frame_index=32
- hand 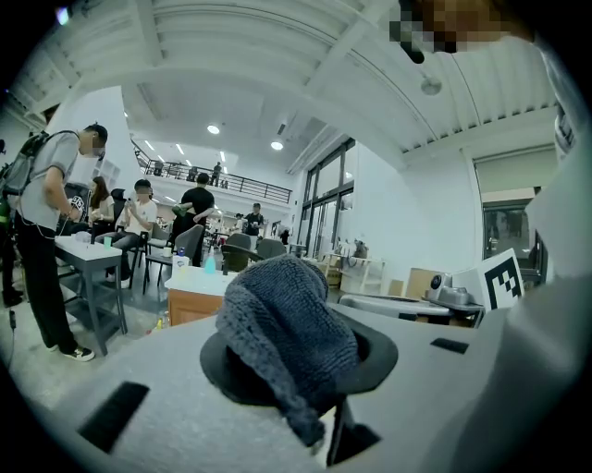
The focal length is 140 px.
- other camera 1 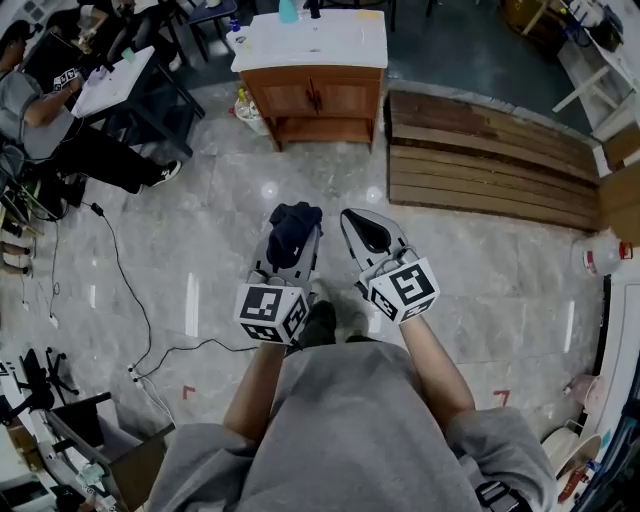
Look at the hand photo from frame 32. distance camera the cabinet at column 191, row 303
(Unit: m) 0.61 metres
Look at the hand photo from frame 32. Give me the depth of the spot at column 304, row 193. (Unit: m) 6.16 metres
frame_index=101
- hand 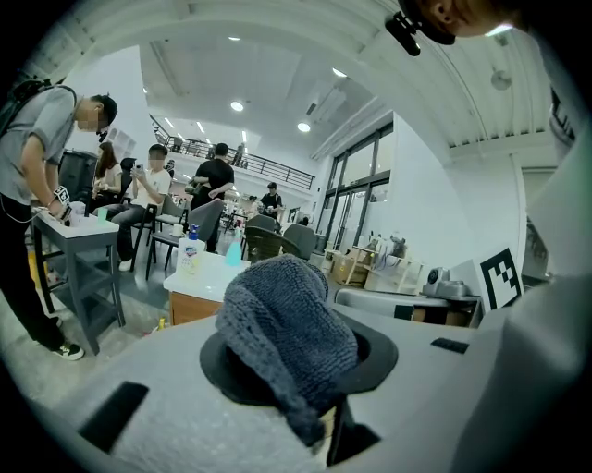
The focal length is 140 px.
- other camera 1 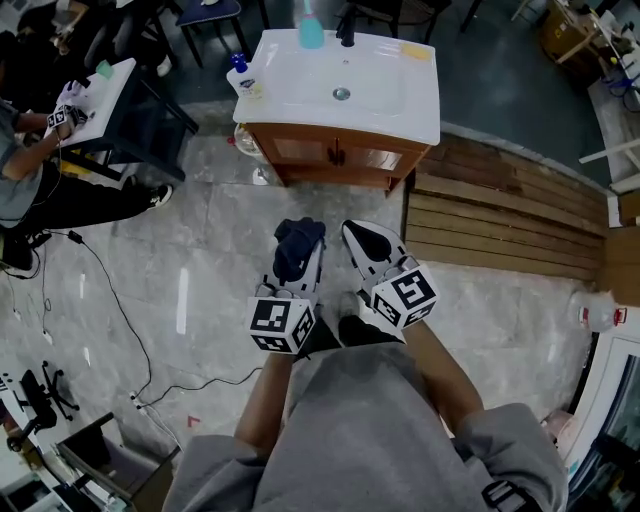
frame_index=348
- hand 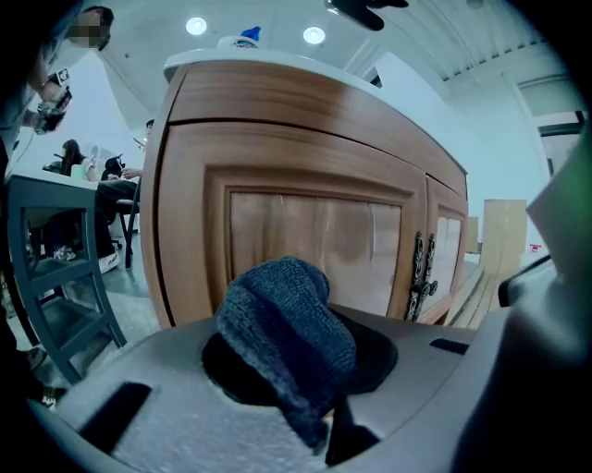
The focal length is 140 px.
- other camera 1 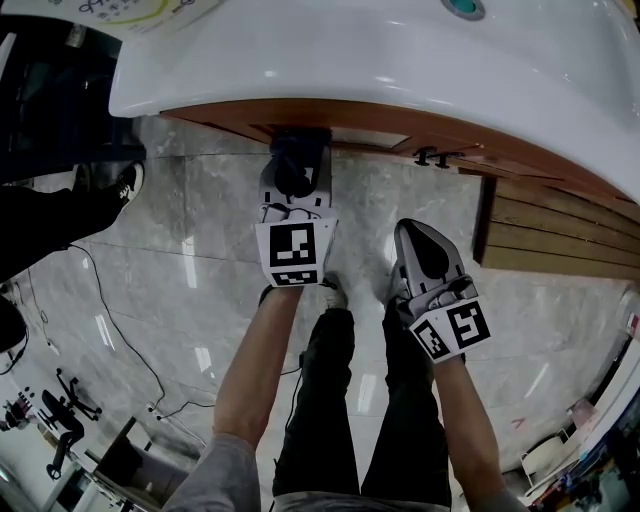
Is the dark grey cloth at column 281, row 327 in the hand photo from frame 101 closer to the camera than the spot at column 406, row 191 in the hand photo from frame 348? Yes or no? yes
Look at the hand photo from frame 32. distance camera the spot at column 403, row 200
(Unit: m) 1.98 metres
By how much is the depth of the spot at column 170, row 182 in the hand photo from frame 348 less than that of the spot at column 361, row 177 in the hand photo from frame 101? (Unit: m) 3.81 metres
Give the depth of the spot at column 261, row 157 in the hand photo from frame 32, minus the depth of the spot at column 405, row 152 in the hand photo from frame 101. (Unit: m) 3.73 metres
